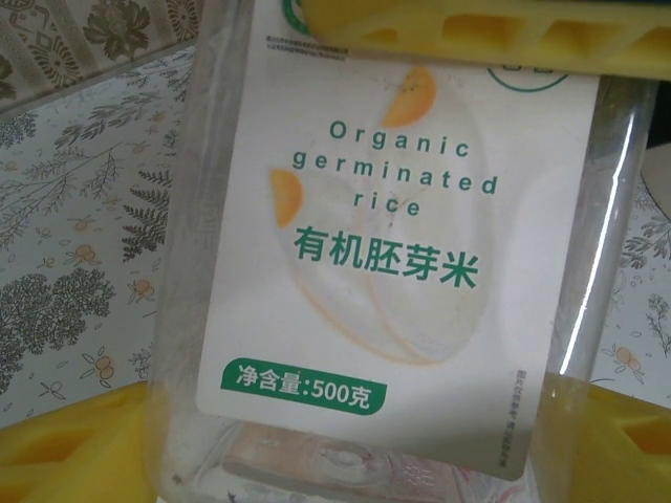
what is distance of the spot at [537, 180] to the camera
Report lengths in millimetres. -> Estimated at 70 millimetres.
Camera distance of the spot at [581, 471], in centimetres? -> The spot at [581, 471] sits about 5.7 centimetres away.
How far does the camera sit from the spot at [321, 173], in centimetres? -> Estimated at 7.3 centimetres.
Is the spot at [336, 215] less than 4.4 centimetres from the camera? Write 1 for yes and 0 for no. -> 0
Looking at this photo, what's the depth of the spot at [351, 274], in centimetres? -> Roughly 7.4 centimetres.
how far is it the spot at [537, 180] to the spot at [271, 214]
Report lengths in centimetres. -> I'd say 4.7 centimetres.
